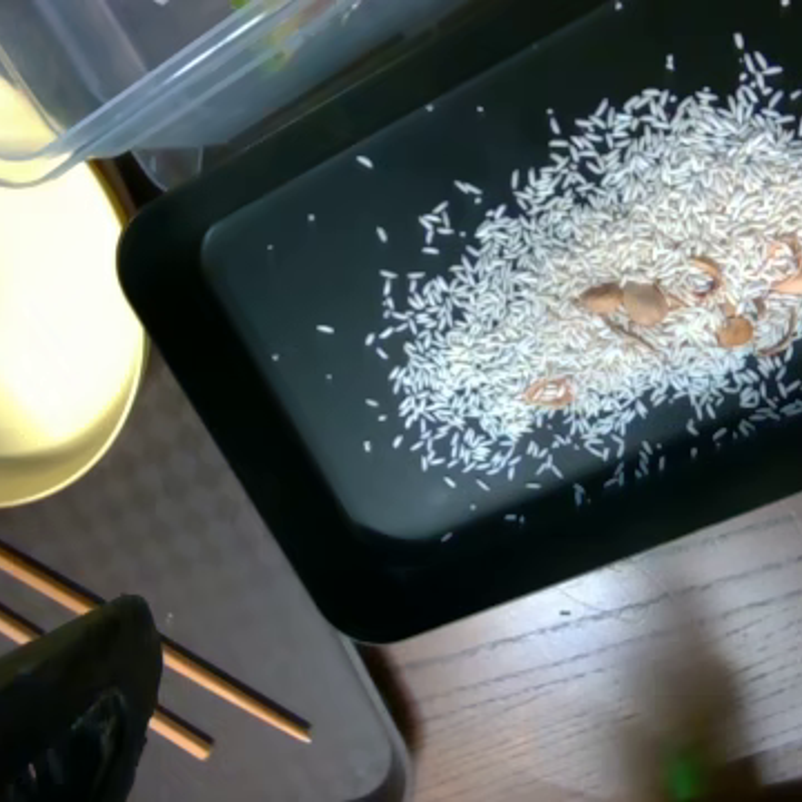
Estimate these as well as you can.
gripper advance to level with the black tray at 241,275 (millimeters): 209
the black tray at 241,275 offset left or right (millimeters): left 107
